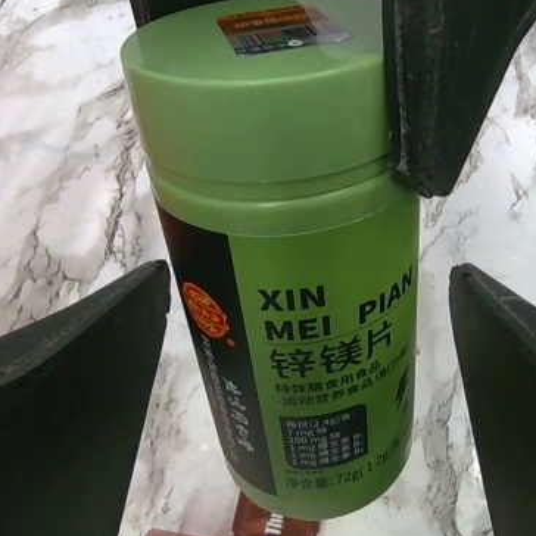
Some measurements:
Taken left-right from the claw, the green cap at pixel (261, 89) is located 0.1in left.
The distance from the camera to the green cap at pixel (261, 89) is 3.0in.
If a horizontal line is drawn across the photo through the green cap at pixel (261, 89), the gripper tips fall below it.
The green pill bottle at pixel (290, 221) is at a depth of 3.4in.
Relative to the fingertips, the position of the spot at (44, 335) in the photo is lower.
